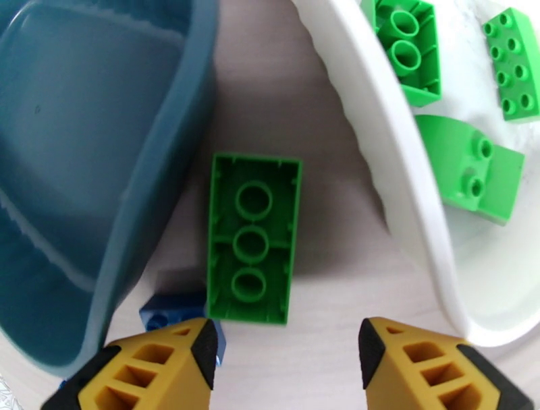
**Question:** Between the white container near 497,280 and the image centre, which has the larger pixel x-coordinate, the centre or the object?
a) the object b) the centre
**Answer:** a

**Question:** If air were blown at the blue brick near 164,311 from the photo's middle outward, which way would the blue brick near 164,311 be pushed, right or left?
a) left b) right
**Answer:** a

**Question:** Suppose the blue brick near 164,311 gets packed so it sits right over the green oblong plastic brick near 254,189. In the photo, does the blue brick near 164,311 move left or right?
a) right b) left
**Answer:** a

